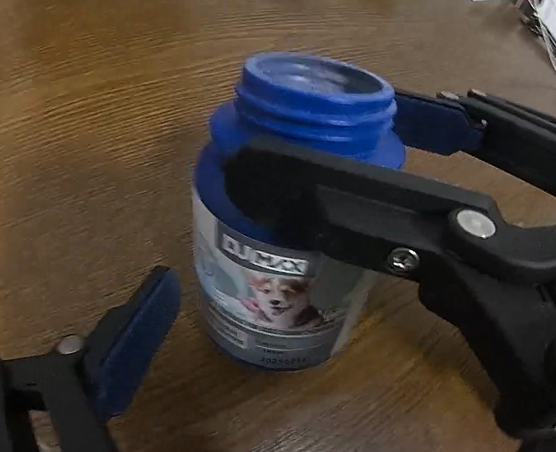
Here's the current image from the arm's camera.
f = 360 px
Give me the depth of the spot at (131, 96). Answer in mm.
200
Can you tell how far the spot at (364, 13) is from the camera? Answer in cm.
31.7
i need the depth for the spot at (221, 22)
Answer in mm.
250
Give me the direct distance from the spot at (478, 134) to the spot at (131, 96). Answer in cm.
19.3
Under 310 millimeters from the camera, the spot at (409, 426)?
yes
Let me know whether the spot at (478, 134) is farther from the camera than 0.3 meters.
no
